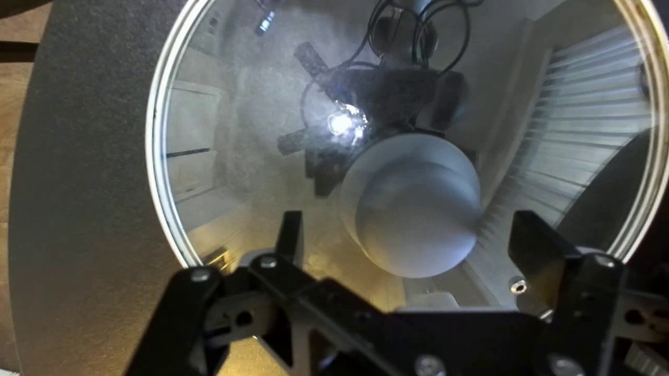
The z-distance from the camera to the knob located at (413, 209) is 145 mm.
The true width of the knob located at (413, 209) is 58 mm.
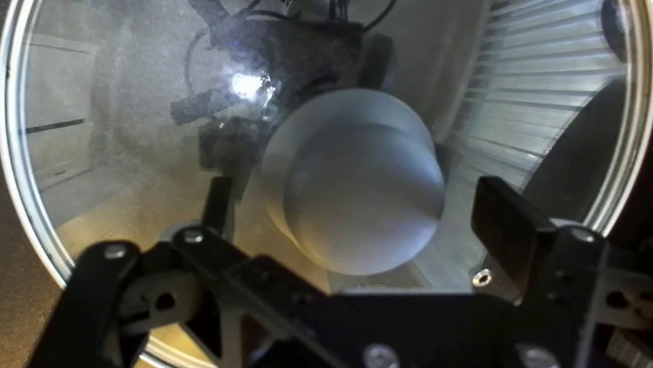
The z-distance from the camera to the knob located at (364, 198) is 131 mm.
